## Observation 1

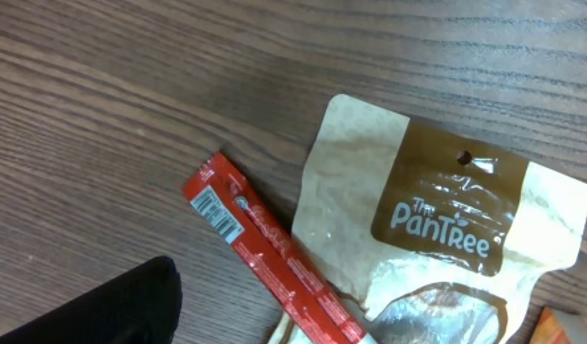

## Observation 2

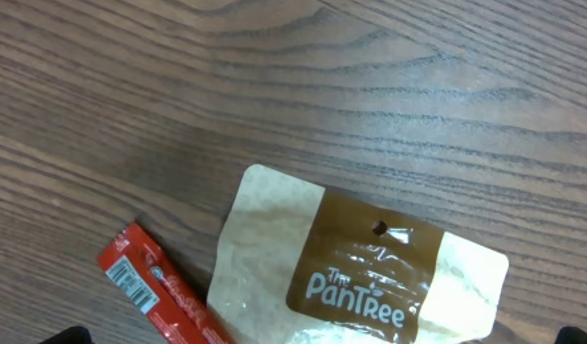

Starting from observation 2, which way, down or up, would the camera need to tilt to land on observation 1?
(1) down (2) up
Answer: 1
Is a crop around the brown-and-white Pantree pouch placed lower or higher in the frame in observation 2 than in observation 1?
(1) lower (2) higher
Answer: 1
